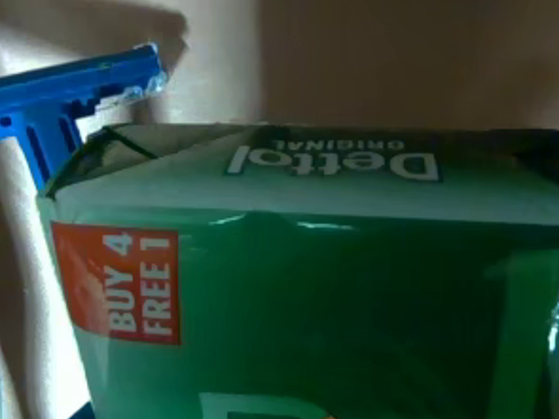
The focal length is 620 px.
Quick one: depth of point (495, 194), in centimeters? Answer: 5.5cm
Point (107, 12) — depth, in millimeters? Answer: 112mm
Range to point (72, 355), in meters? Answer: 0.141m
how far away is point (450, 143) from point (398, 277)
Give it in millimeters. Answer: 20mm
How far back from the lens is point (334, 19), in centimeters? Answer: 10.8cm
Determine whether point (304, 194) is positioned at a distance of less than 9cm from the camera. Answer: yes
